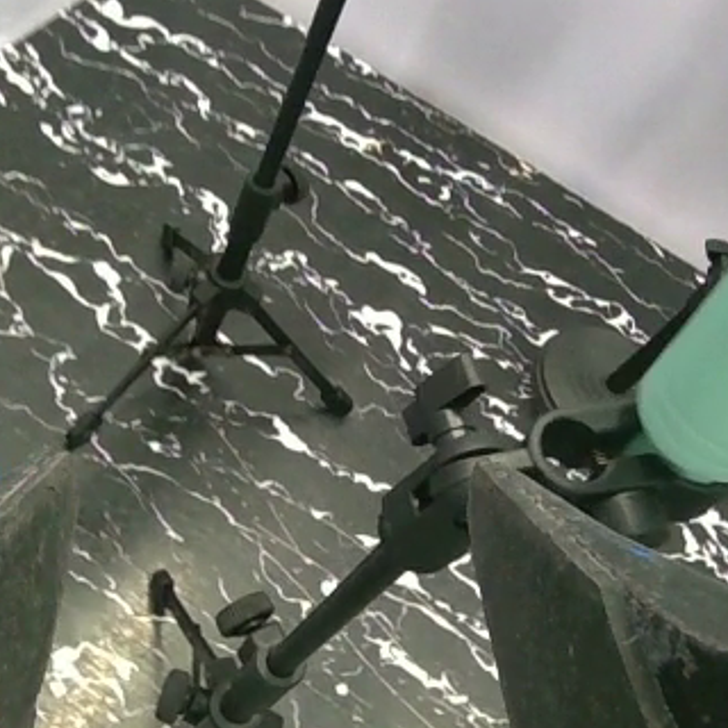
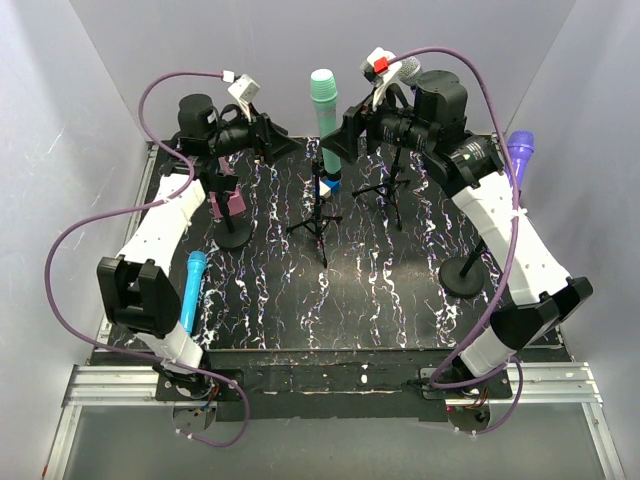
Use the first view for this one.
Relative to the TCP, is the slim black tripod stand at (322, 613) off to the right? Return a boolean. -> true
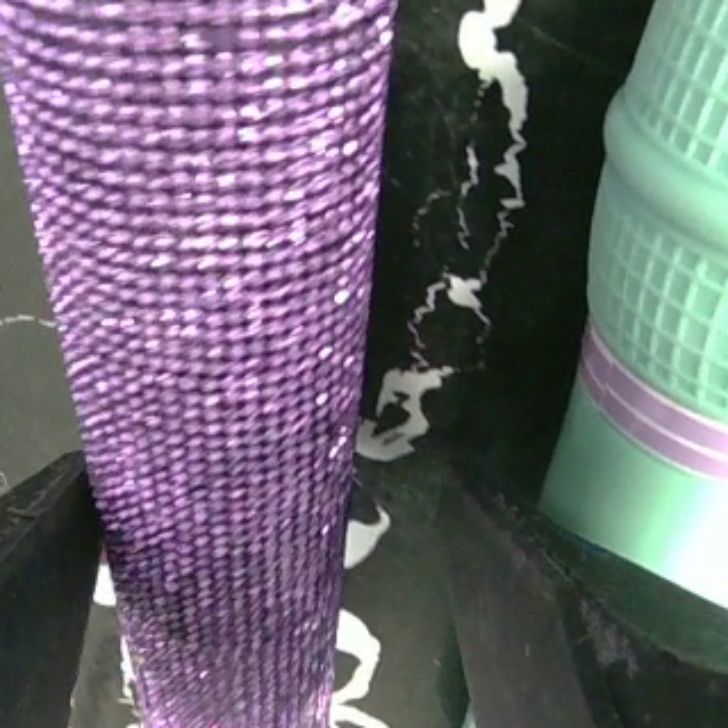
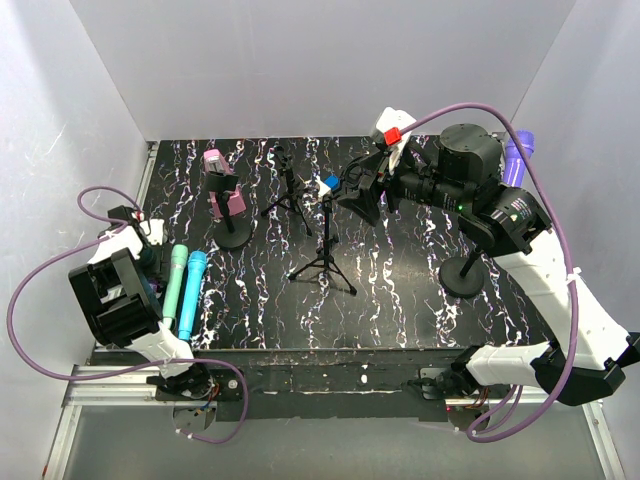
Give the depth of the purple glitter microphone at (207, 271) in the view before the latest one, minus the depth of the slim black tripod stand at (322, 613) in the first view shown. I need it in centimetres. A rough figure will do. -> -18 cm
